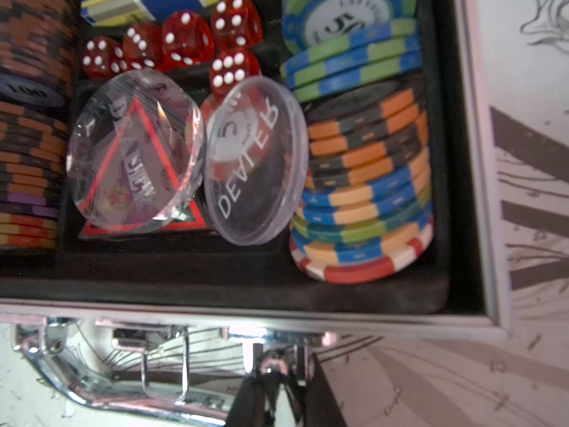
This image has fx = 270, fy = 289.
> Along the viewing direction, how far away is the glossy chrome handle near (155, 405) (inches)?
about 4.3 in
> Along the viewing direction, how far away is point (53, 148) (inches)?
about 4.5 in
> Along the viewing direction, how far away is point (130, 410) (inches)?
about 4.4 in
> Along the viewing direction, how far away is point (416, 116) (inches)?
about 2.8 in
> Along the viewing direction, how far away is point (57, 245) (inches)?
about 4.4 in
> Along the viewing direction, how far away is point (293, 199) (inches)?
about 3.0 in
